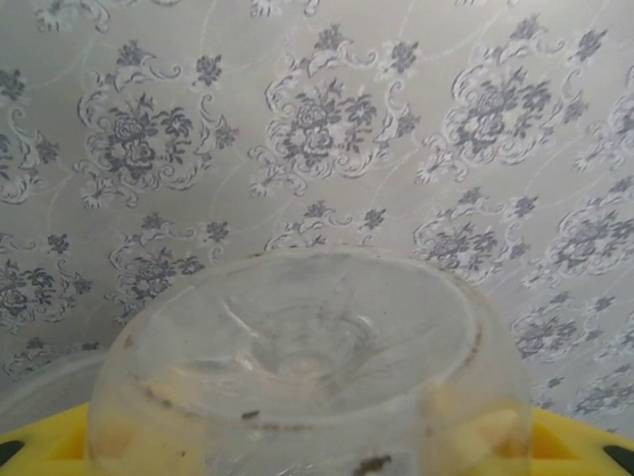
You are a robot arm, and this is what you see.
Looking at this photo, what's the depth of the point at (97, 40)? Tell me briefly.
I'd say 18.2 cm.
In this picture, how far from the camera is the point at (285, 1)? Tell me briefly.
Estimated at 18.1 cm.
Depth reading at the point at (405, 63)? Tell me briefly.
Maybe 20.1 cm.
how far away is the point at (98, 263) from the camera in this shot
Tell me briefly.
Close to 25.0 cm.
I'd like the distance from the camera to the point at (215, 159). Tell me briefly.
The point at (215, 159) sits about 22.0 cm away.
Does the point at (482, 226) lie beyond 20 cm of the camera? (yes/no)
yes
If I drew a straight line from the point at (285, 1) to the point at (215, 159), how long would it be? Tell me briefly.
I'd say 7.9 cm.
